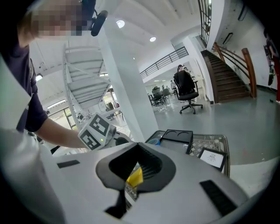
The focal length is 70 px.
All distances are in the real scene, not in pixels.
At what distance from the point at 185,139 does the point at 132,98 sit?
1.637 feet

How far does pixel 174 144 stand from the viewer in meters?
0.37

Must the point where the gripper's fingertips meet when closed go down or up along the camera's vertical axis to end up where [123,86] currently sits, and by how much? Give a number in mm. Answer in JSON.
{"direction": "up", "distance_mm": 250}

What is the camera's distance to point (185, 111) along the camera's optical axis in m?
1.67

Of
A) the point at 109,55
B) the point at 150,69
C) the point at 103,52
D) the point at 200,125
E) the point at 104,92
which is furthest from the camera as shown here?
the point at 150,69

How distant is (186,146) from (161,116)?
5.892 feet

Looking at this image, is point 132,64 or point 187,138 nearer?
point 187,138

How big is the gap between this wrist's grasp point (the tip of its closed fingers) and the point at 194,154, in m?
0.45

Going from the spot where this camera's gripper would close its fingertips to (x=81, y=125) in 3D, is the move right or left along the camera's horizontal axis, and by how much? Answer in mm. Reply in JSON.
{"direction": "left", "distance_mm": 511}

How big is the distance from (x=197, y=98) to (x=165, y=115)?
160.1 cm

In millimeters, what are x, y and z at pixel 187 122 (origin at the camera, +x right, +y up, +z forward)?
(1014, -249, 1221)

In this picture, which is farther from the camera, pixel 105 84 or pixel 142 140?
pixel 105 84

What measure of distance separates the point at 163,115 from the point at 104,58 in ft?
6.67

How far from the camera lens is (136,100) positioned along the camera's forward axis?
0.58m

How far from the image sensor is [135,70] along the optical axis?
609 millimetres

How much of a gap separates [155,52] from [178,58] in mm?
1963

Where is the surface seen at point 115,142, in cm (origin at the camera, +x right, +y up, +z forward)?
(-8.0, -10.6, 19.7)

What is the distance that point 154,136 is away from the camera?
2.087 feet

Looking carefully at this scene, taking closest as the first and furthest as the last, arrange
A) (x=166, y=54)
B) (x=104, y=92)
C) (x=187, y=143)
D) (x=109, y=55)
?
(x=187, y=143) → (x=109, y=55) → (x=104, y=92) → (x=166, y=54)

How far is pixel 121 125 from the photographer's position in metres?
2.77

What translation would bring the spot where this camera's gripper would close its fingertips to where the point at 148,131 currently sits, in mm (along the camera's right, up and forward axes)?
(104, -154, 542)

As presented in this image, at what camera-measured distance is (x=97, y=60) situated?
81.4 centimetres

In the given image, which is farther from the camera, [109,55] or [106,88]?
[106,88]

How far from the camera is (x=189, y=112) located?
151.6cm

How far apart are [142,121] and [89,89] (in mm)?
902

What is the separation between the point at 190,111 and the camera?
1528 millimetres

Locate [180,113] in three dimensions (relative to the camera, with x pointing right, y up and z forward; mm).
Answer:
(1169, -84, 1706)
